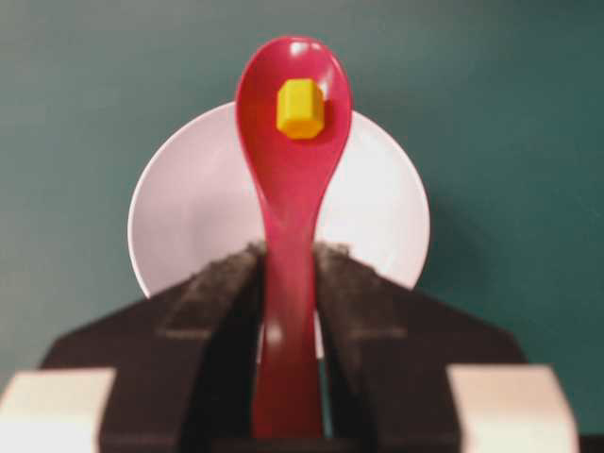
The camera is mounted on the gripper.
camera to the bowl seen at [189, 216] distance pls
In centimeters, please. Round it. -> 36
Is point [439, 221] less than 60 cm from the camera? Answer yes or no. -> Yes
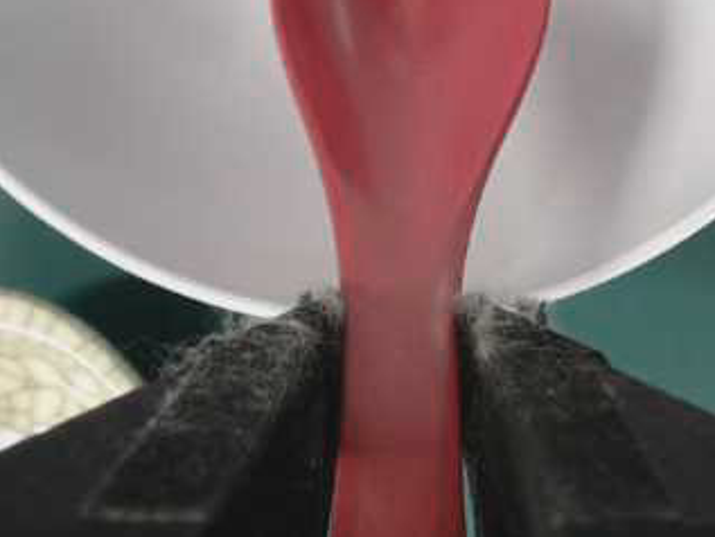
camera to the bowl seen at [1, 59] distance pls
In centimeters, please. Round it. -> 20
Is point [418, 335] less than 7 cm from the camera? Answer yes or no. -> No
